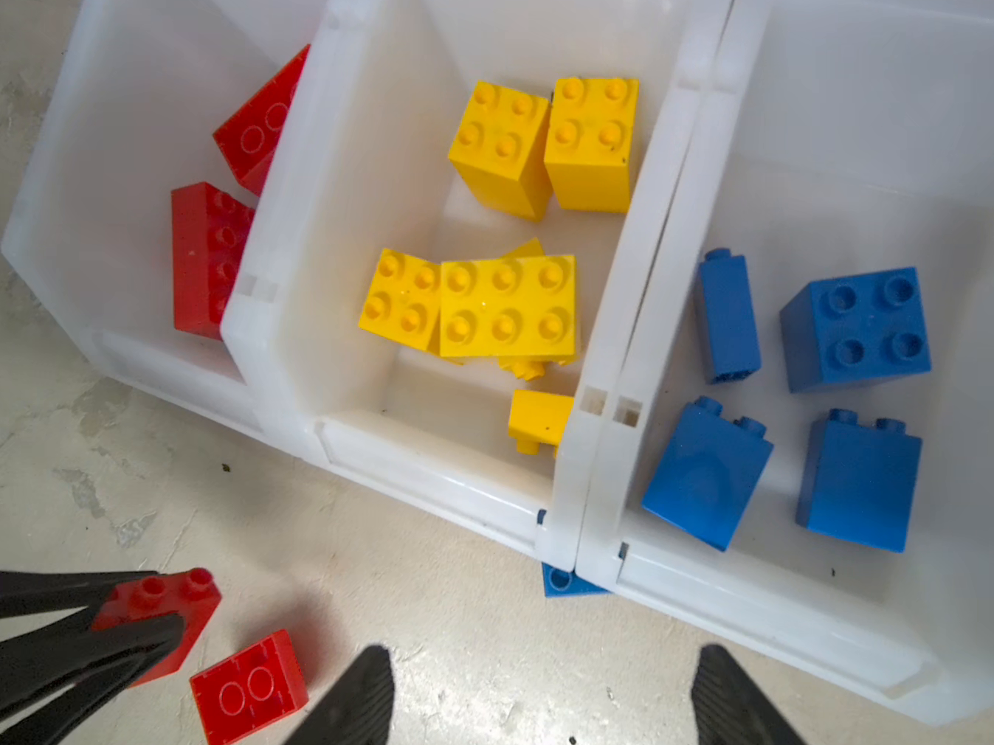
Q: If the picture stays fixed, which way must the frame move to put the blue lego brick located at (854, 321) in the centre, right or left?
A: right
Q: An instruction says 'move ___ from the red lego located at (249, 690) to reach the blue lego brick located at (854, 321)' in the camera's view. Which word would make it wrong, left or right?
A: left
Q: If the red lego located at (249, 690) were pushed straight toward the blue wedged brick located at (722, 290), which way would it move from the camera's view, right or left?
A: right
